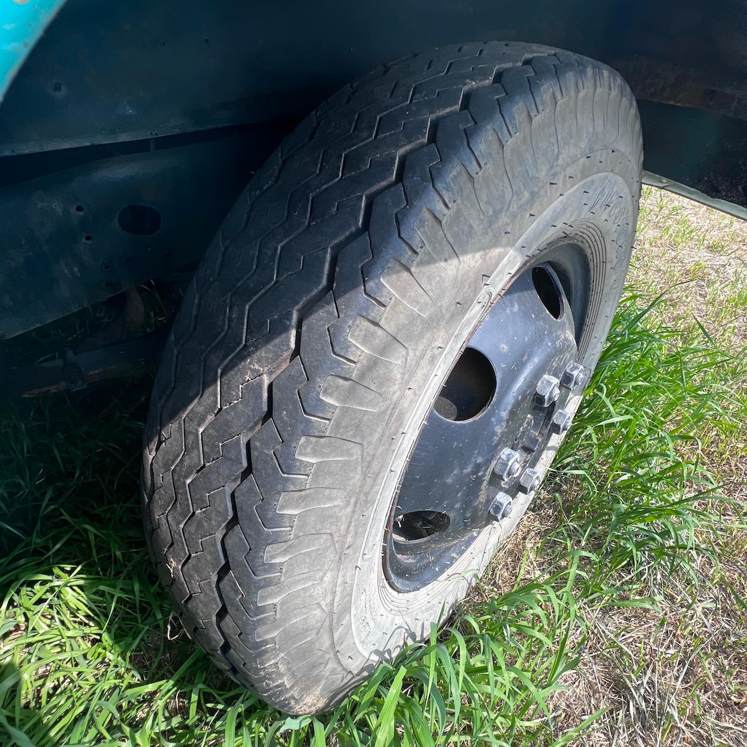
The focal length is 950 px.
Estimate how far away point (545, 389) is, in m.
1.141
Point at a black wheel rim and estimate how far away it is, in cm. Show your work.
Position in the image: (490, 420)
Endpoints: (400, 590), (579, 250)
Size in pixels = sqrt((579 - 400)^2 + (590 - 250)^2) = 384 px
True size ≈ 44.9 cm
Depth = focal length * true size / size in pixels = 950 * 44.9 / 384 = 111.1 cm
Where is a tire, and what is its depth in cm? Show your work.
Position in the image: (366, 347)
Endpoints: (205, 647), (523, 47)
Size in pixels = sqrt((523 - 205)^2 + (647 - 47)^2) = 679 px
True size ≈ 63.9 cm
Depth = focal length * true size / size in pixels = 950 * 63.9 / 679 = 89.4 cm
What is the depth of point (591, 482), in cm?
138.4
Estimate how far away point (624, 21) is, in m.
1.207
